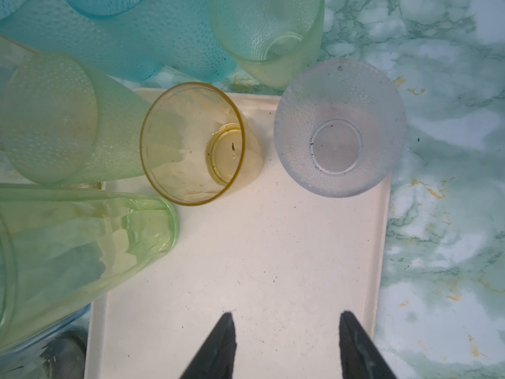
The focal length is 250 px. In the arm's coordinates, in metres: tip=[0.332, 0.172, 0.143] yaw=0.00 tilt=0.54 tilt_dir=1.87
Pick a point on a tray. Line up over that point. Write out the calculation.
Tray: at (277, 253)
Going straight down, the gripper lands at: (306, 250)
Error right in the picture ≈ -0.027 m
Error up in the picture ≈ -0.004 m
Picture right, in the arm's axes = (cos(yaw), sin(yaw)) = (cos(0.00), sin(0.00)) = (1.000, 0.000)
Picture up, in the arm's axes = (-sin(yaw), cos(yaw)) = (0.000, 1.000)
Move = error right * picture right + error up * picture up = -0.027 * (1.000, 0.000) + (-0.004) * (0.000, 1.000) = (-0.027, -0.004) m
Goal = tip + move = (0.332, 0.172) + (-0.027, -0.004) = (0.305, 0.168) m
Length of the move = sqrt((-0.027)^2 + (-0.004)^2) = 0.027 m
Already lined up (within 0.02 m)? 0.027 >= 0.02, so no
